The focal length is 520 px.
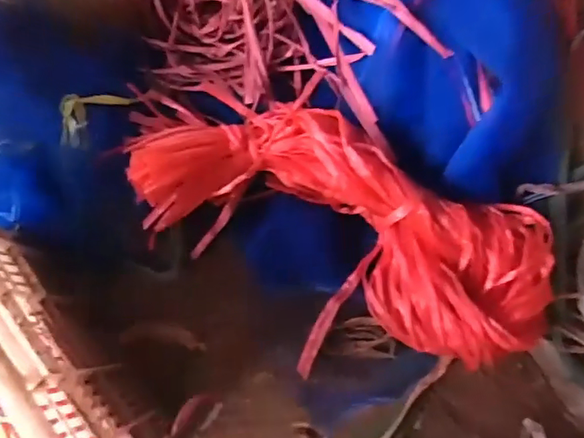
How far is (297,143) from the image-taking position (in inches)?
25.13

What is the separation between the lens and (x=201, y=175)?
64.4 centimetres

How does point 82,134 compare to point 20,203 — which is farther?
point 82,134

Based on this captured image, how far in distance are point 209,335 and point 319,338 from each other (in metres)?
0.143

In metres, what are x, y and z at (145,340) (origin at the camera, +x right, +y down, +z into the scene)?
(-0.182, 0.151, 0.650)

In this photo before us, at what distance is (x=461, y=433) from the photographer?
2.153ft

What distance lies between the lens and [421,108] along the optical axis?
0.650m

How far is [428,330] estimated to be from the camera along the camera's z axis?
24.43 inches

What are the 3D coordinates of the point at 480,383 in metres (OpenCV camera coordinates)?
(0.246, 0.215, 0.672)

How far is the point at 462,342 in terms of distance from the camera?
1.981 feet

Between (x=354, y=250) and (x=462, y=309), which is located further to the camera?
(x=354, y=250)

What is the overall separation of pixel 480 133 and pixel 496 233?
128mm

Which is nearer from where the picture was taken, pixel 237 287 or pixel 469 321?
pixel 469 321

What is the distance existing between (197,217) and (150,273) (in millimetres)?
93

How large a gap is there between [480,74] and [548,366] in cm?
38.7

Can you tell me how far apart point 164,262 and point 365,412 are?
0.326 m

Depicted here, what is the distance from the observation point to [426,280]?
618 mm

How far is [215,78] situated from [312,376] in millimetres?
420

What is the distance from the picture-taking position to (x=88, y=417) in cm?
46.6

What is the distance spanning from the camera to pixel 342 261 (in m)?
0.685

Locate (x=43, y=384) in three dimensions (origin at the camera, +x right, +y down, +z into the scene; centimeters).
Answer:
(-20.3, 13.5, 42.9)
